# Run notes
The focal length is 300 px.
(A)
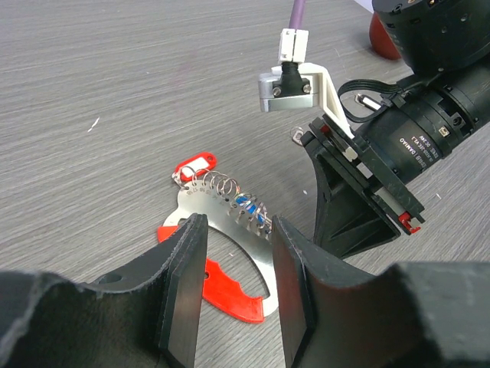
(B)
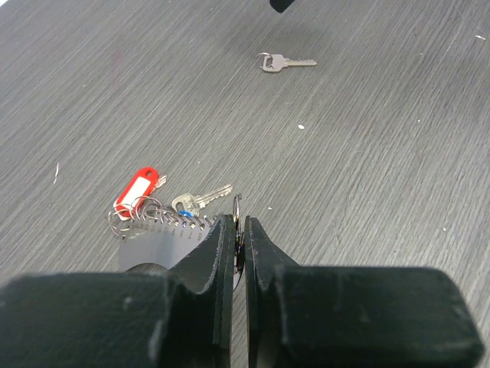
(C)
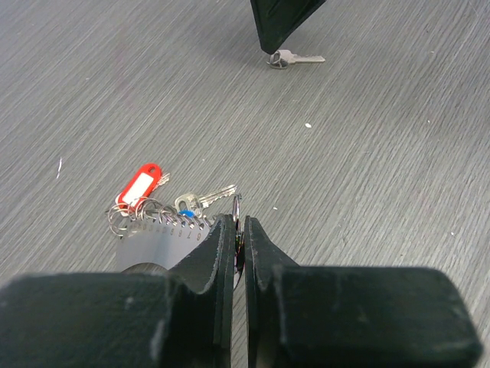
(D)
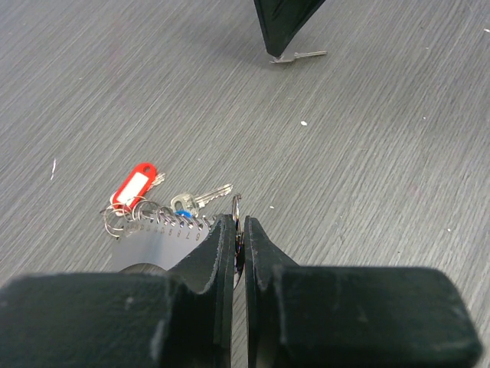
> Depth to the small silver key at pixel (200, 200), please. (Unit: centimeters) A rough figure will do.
25
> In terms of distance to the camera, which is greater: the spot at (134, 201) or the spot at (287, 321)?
spot at (134, 201)
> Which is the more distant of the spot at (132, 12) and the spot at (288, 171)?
spot at (132, 12)
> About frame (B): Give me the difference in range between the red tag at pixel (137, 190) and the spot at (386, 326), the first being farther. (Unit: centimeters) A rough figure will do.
23
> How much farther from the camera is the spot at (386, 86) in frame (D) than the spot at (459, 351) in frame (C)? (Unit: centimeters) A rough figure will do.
23
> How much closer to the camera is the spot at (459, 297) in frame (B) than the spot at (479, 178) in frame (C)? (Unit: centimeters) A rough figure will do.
18
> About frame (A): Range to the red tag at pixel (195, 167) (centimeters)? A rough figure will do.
31
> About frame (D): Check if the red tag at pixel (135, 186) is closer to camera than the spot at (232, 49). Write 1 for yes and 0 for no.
1
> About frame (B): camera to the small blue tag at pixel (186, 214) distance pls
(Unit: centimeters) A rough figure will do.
25
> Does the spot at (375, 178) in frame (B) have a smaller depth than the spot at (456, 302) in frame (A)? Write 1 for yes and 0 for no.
0
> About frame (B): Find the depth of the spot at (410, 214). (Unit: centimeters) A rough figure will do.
22
